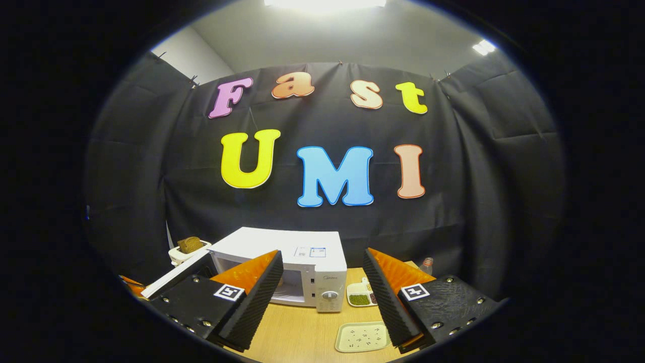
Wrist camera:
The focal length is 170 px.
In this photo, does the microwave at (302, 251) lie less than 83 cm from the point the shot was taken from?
Yes
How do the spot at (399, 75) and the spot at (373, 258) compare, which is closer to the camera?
The spot at (373, 258)
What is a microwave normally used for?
It is used for heating or cooking food.
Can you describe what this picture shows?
A wide-angle view over a wooden table shows a white microwave between two black and orange gripper fingers, with colourful letters spelling "Fast UMI" on a black curtain behind.
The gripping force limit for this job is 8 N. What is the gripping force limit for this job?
8 N
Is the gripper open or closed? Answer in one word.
Open
